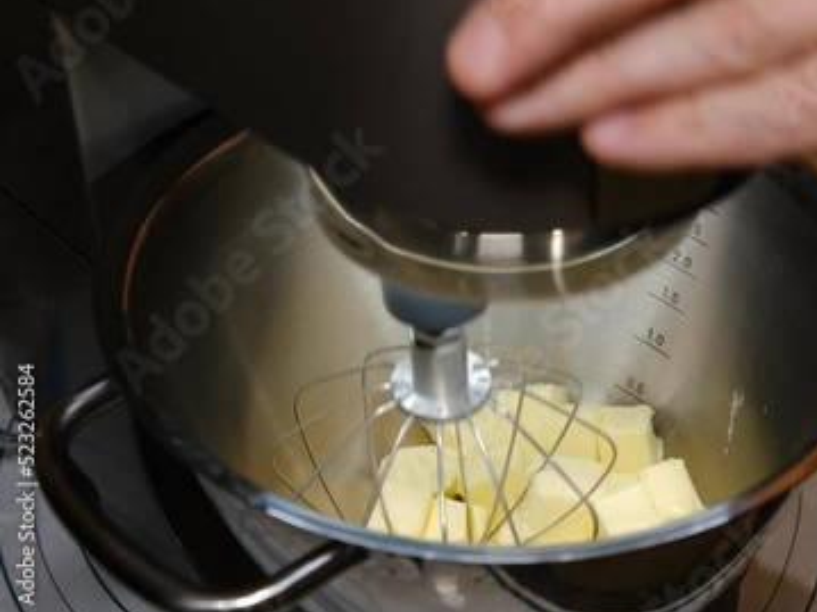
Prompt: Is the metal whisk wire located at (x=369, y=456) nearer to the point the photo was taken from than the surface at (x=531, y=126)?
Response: No.

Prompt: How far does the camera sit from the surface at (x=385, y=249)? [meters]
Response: Approximately 0.465 meters.

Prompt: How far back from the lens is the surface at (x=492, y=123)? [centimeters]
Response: Approximately 42.7 centimeters.

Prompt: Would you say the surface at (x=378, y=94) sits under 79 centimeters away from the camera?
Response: Yes.

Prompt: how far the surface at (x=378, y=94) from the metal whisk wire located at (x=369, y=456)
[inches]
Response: Approximately 8.8 inches.

